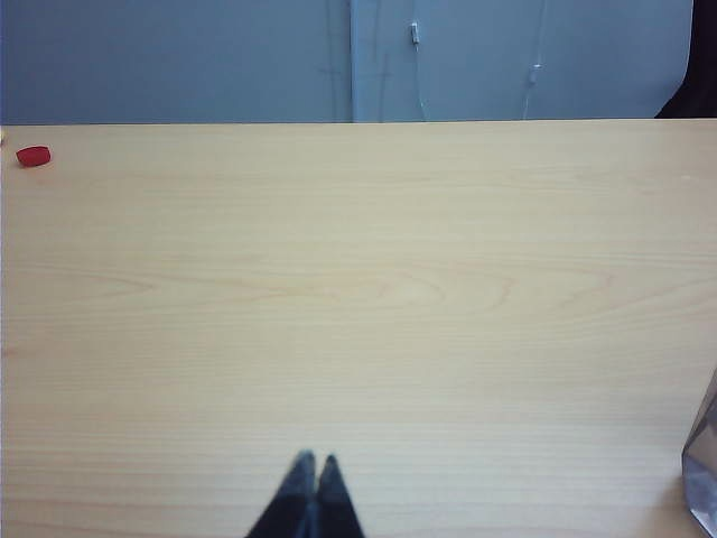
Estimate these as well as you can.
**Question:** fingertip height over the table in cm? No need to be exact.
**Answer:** The tool tip's height over the table is 13 cm.

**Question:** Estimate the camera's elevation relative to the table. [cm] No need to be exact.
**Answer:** The camera is 21 cm above the table.

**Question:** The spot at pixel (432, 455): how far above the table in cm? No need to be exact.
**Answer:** The spot at pixel (432, 455) is 0 cm above the table.

